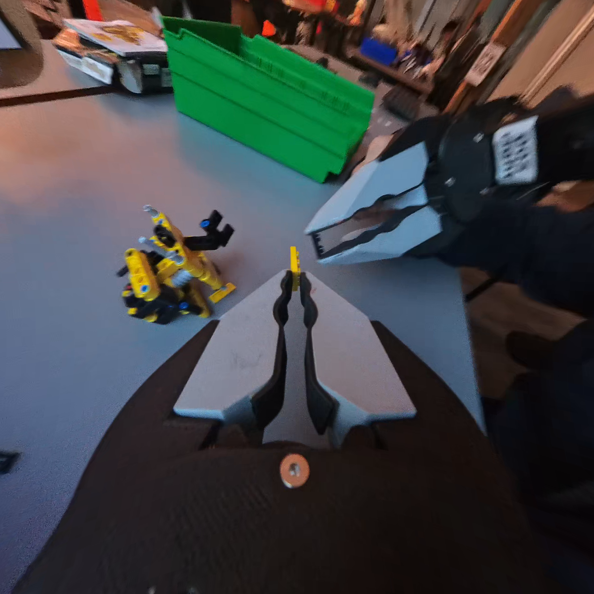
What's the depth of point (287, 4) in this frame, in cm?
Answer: Around 281.9 centimeters
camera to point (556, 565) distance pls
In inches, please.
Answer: Around 8.1 inches
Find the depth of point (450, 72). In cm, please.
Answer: Around 227.8 centimeters
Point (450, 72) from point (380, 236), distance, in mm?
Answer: Around 3209 millimeters
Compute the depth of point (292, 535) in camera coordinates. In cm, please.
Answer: Around 4.2 centimeters
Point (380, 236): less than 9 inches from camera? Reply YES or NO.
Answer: YES
